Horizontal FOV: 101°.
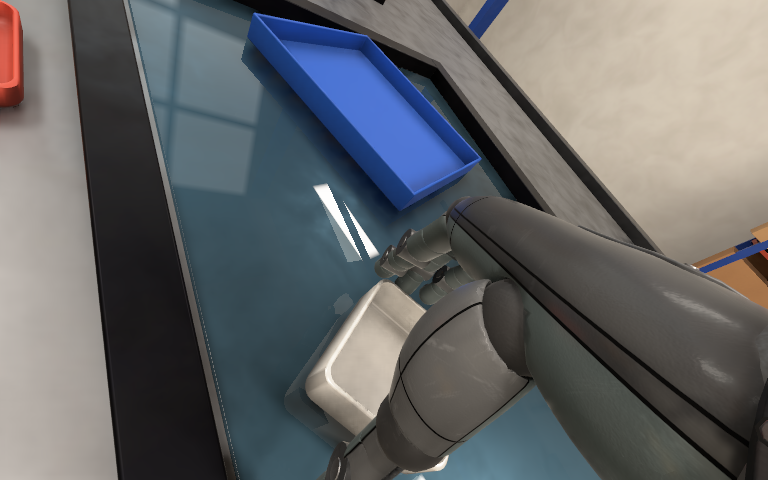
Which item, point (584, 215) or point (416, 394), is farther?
point (584, 215)

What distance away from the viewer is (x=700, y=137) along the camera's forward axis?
3745 millimetres

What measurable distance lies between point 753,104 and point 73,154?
545.8 cm

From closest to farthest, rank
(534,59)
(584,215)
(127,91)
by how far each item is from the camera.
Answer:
(127,91) → (584,215) → (534,59)

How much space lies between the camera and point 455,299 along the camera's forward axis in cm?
9.2

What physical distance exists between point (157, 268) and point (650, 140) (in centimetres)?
542.1

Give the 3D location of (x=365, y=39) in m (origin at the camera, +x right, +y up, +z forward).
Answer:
(-0.030, 0.330, 0.526)

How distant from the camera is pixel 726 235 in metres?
3.65

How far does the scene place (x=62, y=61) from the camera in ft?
0.78

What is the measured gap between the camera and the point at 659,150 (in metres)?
4.02

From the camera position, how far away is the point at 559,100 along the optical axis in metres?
4.82

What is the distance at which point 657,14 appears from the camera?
12.908 ft

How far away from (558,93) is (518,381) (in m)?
5.85

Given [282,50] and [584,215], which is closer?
[282,50]

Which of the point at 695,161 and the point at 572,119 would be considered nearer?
the point at 695,161

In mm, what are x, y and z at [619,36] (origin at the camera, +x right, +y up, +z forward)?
(3120, 2696, 4225)

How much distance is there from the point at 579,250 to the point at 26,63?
0.35 metres

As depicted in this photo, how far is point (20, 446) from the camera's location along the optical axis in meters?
0.13

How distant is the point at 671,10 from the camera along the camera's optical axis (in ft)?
12.60

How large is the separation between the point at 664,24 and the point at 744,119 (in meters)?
1.47

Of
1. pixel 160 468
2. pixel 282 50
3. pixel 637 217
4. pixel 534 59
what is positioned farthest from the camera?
pixel 534 59

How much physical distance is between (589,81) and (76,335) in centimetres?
579.5

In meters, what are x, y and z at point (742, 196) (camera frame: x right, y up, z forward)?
(3.981, 0.483, 3.541)
